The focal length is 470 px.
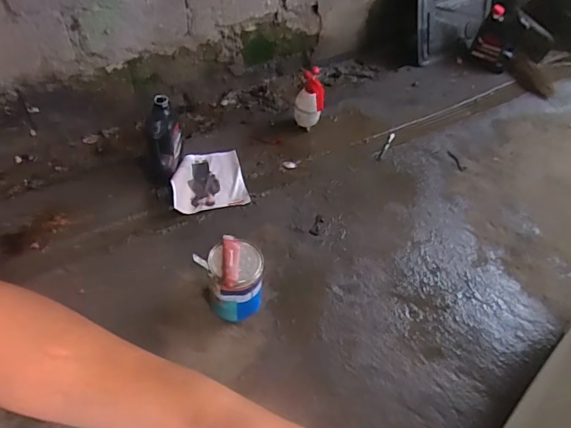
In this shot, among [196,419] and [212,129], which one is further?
[212,129]

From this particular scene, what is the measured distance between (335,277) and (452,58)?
1.25 m

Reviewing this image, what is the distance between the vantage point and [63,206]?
159.9cm

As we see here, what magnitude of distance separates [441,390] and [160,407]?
121.6cm

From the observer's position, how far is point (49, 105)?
5.573 feet

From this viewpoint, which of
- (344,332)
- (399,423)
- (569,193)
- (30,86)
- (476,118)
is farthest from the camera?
(476,118)

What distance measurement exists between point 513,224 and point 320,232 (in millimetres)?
714

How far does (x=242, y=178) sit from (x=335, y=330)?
2.217 ft

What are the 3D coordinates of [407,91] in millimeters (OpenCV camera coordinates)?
(538, -540, 2047)

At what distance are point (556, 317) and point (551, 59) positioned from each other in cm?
129.8

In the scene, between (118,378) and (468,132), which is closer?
(118,378)

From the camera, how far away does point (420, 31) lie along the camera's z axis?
6.765 ft

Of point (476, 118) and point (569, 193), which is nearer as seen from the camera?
point (569, 193)

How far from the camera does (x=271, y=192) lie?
1732 mm

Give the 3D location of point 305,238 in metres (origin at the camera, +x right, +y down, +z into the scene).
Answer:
(0.070, 0.087, 1.630)

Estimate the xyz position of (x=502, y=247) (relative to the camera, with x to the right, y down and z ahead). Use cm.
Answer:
(76.0, 11.9, 163.4)

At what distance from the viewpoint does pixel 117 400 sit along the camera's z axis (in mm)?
310

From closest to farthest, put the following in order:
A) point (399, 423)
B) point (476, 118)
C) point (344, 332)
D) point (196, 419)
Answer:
point (196, 419) → point (399, 423) → point (344, 332) → point (476, 118)

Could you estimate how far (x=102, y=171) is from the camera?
6.129 feet

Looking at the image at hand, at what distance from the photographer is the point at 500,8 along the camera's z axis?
6.415ft

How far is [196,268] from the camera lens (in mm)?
1511

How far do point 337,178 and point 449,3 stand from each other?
961 millimetres

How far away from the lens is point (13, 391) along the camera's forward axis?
0.32 meters
